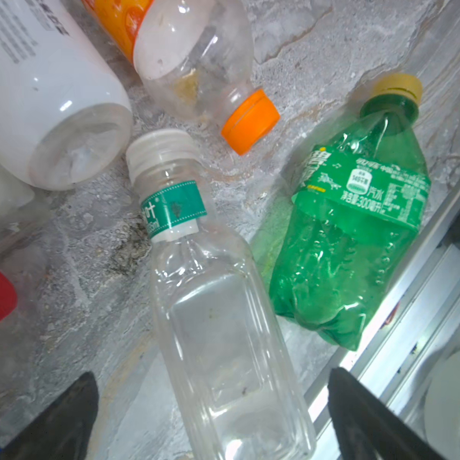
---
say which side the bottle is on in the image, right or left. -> right
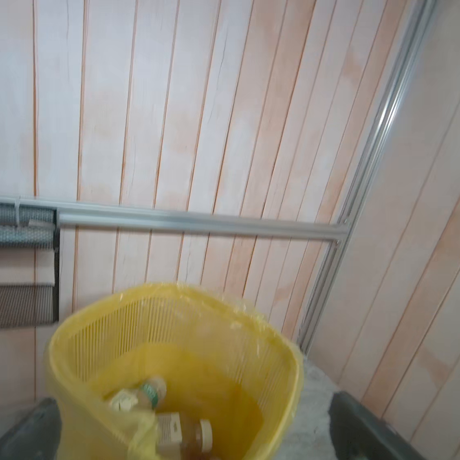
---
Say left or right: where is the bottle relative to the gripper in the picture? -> left
